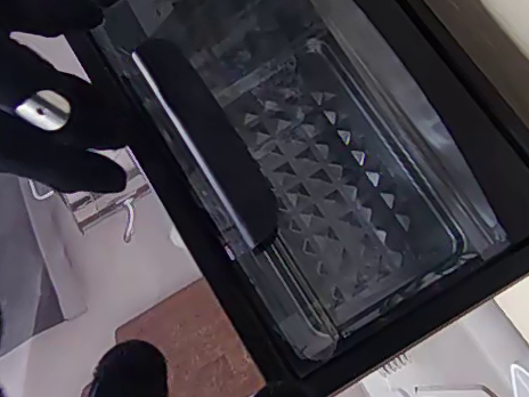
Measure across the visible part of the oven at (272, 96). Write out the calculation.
True size ≈ 17.4 cm
Edge pixels: (146, 175), (423, 4)
Size in the image = √((423 − 146)² + (175 − 4)²) = 326 px
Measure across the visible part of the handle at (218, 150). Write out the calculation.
True size ≈ 12.4 cm
Edge pixels: (151, 39), (271, 238)
Size in the image = √((271 − 151)² + (238 − 39)²) = 232 px
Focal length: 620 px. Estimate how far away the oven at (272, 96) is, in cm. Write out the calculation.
Distance from the camera = focal length × true size ÷ size in the image = 620 × 17.4 ÷ 326 = 33.1 cm
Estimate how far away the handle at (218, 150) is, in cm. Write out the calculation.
Distance from the camera = focal length × true size ÷ size in the image = 620 × 12.4 ÷ 232 = 33.1 cm
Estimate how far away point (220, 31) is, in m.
0.356
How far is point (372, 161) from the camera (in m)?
0.327
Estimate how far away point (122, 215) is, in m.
0.755
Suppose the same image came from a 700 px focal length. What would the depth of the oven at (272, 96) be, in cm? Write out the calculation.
Distance from the camera = focal length × true size ÷ size in the image = 700 × 17.4 ÷ 326 = 37.4 cm
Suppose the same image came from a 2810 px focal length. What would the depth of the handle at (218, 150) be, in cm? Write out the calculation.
Distance from the camera = focal length × true size ÷ size in the image = 2810 × 12.4 ÷ 232 = 150.2 cm
